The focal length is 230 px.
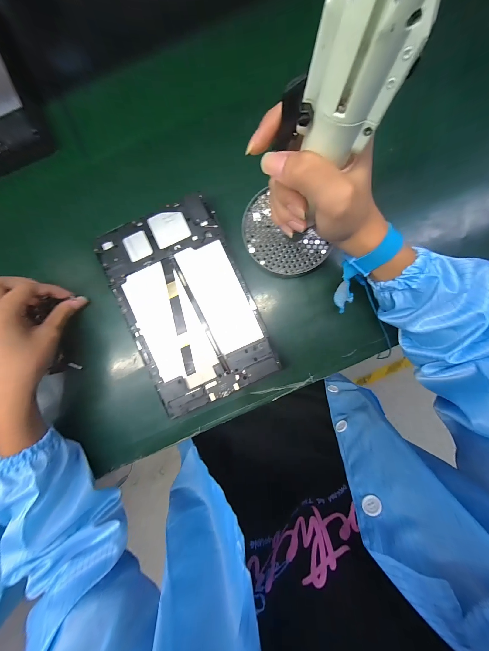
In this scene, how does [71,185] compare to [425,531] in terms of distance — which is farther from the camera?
[71,185]

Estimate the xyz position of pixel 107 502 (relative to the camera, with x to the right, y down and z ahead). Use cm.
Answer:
(-17.8, 23.0, 30.1)

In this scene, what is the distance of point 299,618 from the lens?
21.8 cm

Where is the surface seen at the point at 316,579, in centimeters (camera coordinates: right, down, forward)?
(6.2, 21.9, 19.8)

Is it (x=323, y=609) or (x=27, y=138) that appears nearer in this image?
(x=323, y=609)

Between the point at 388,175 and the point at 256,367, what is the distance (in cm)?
53.5

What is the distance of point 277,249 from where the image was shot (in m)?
0.292

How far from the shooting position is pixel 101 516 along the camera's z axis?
0.939 feet

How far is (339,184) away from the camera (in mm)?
145

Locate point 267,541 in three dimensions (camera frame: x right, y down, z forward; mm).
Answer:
(27, 257, 275)

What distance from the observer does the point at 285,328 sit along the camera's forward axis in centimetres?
30.3

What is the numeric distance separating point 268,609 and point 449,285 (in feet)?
1.127

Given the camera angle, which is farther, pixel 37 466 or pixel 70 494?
pixel 70 494

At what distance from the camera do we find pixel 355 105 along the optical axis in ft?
0.372

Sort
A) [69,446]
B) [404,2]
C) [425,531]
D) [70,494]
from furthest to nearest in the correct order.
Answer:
[69,446] → [70,494] → [425,531] → [404,2]

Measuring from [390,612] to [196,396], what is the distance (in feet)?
0.869

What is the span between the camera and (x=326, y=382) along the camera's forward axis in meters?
0.467

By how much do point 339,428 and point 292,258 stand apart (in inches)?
10.27

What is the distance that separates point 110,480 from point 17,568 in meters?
0.962

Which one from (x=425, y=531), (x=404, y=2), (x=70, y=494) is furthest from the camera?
(x=70, y=494)

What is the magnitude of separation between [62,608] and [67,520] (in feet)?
0.224

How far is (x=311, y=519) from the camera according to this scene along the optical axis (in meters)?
0.255

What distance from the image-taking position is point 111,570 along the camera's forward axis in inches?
10.13
